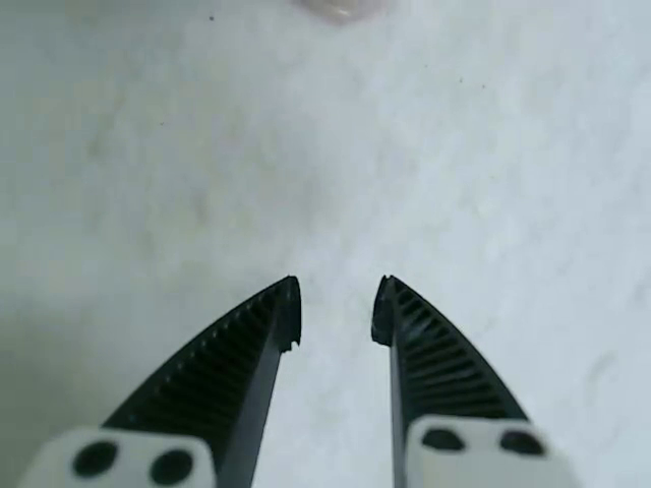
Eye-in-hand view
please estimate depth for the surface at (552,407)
18.4 cm
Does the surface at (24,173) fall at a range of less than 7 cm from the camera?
No
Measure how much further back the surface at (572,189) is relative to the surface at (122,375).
3.3 cm
